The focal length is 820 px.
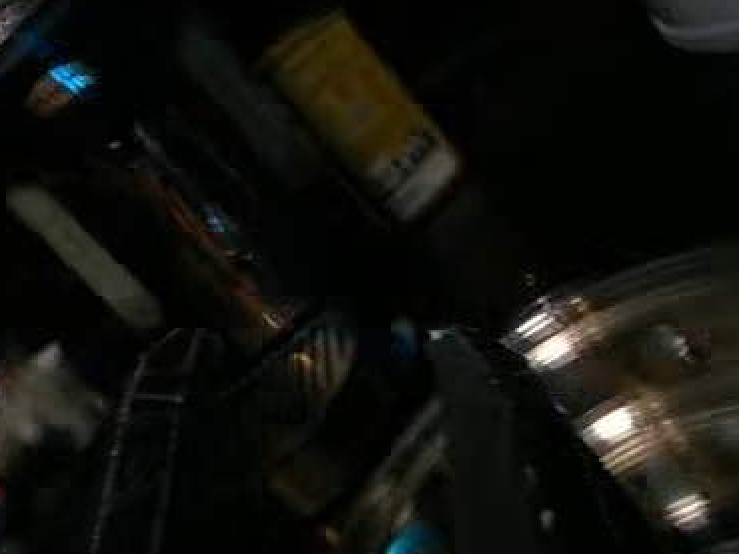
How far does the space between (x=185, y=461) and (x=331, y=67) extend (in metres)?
0.47

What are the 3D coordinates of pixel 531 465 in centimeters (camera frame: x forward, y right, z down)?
(8.0, 1.5, 1.8)

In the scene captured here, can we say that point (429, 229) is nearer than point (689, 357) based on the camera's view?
No

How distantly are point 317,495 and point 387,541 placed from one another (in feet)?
0.42

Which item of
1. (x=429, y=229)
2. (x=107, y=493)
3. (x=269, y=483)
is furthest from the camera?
(x=429, y=229)

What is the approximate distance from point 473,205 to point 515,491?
16.18 inches

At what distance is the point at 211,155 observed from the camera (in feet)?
1.41

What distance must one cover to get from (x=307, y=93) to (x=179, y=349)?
0.43 meters

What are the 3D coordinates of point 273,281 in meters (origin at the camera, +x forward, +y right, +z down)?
(0.437, -0.052, 0.002)

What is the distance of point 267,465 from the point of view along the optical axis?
381mm

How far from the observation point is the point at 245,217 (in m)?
0.43

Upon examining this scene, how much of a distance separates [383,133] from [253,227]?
136mm

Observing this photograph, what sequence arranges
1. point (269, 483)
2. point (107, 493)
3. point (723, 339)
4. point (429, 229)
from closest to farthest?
1. point (107, 493)
2. point (723, 339)
3. point (269, 483)
4. point (429, 229)

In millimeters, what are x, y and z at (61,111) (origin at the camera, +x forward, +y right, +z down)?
(383, -150, -81)

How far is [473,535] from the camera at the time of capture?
0.09 meters

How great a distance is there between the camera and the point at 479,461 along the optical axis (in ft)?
0.30

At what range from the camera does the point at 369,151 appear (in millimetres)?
529

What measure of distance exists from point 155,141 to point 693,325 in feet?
0.89

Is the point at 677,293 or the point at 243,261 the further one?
the point at 243,261

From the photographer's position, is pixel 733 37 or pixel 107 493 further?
pixel 733 37

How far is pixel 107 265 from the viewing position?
0.42 metres

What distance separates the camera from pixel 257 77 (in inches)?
19.01

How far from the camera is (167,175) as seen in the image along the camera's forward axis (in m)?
0.41
